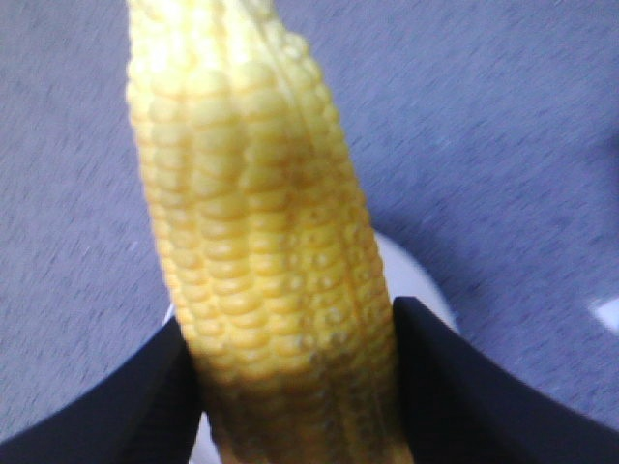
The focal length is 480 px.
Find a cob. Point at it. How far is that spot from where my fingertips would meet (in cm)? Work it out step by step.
Where the fingertips would meet: at (298, 332), depth ~ 12.0 cm
Cob: at (272, 265), depth ~ 8.6 cm
Ahead = object depth - fingertip depth = 8.6 - 12.0 = -3.4 cm
Right of the fingertips ~ -0.5 cm
Down from the fingertips ~ -2.1 cm
Total distance = sqrt(ahead**2 + right**2 + down**2) = sqrt((-3.4)**2 + (-0.5)**2 + (-2.1)**2) = 4.0 cm
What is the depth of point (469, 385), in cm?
7.9
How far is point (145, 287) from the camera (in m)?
0.369
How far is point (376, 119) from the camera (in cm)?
36.7
